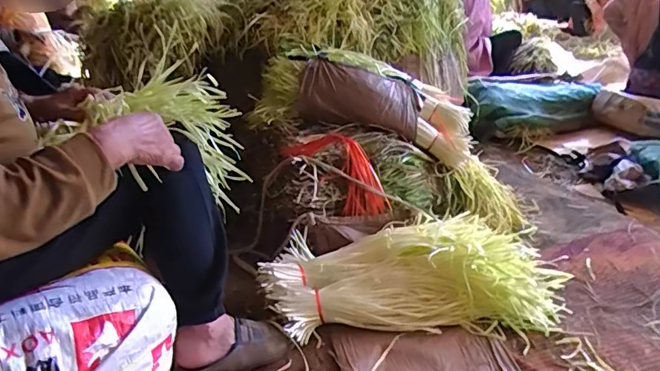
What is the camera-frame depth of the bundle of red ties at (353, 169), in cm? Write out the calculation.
Edge pixels: (312, 140), (385, 212)
Physical span across the view ≈ 25.1 cm
Apparent span = √((385 - 312)² + (212 - 140)²) = 103 px
Focal length ≈ 490 px
Distance from the camera = focal length · physical span / apparent span = 490 · 25.1 / 103 = 119.4 cm
